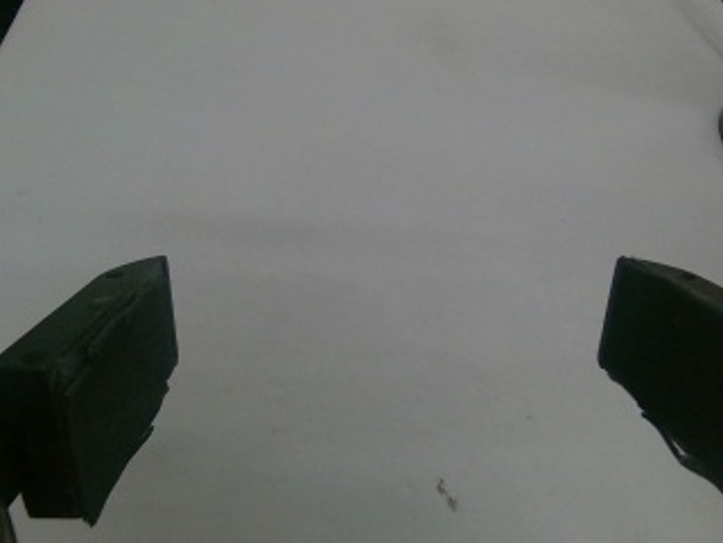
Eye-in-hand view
(1) For this image, determine the depth of the spot at pixel (x=48, y=256). Measure in cm. Answer in JSON.
Solution: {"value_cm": 14.3}
(2) From where the camera sits, does the spot at pixel (x=172, y=507) lie nearer than the spot at pixel (x=504, y=449)? Answer in JSON.
Solution: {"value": true}
(3) depth of the spot at pixel (x=430, y=394)
Measure in cm. Answer in JSON.
Solution: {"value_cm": 14.7}
(4) Checking: how far is the spot at pixel (x=364, y=455) from my camera right now in cm? Answer in JSON.
Solution: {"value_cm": 13.2}
(5) Depth to the spot at pixel (x=538, y=324), please. Measure in cm. Answer in JSON.
Solution: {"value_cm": 17.2}
(6) How far would I have to move to get from the spot at pixel (x=364, y=455) to the spot at pixel (x=172, y=507) in a straight line in cm? Answer in JSON.
Solution: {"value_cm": 5.0}
